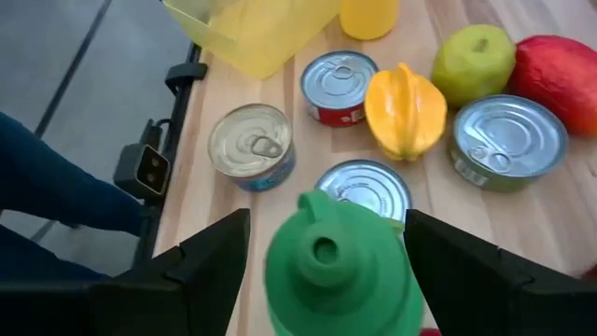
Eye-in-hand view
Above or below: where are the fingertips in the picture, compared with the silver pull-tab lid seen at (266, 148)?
below
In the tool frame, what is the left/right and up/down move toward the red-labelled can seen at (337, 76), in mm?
32 mm right, 35 mm up
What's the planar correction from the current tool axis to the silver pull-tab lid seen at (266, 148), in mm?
42 mm left, 29 mm down
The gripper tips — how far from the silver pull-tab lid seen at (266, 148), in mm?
195 mm
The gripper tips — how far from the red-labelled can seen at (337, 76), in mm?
260 mm
